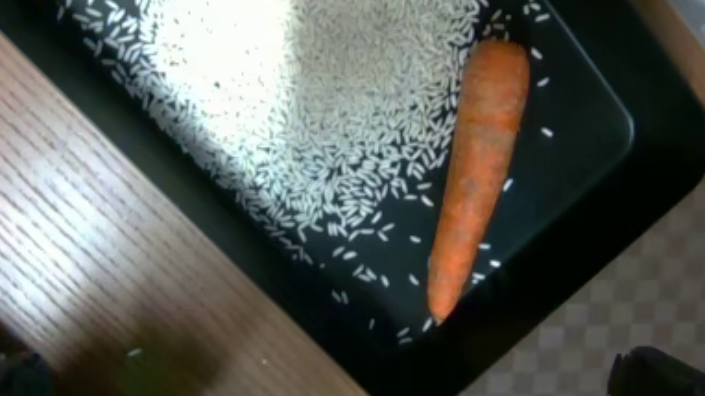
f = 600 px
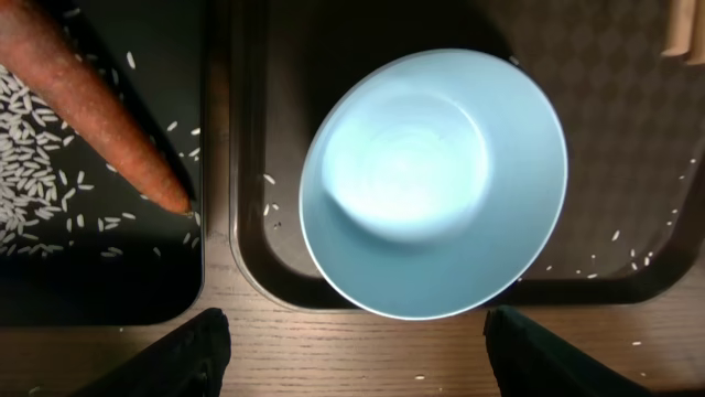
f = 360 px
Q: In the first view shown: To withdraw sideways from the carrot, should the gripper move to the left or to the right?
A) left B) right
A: A
